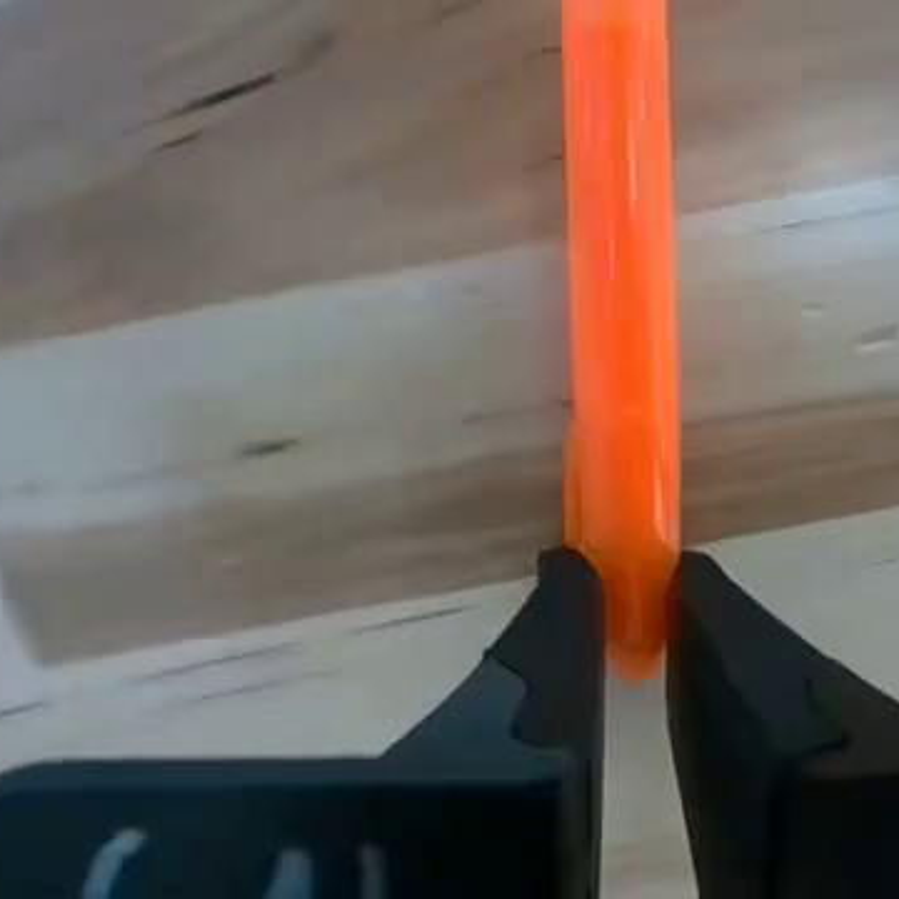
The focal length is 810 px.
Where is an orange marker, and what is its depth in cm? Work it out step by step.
Position in the image: (615, 325)
Edges: (570, 339), (677, 339)
Apparent size = 677 − 570 = 107 px
Actual size ≈ 1.1 cm
Depth = focal length × actual size / apparent size = 810 × 1.1 / 107 = 8.3 cm
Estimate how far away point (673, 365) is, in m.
0.084
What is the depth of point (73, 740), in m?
0.105
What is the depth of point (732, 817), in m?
0.071
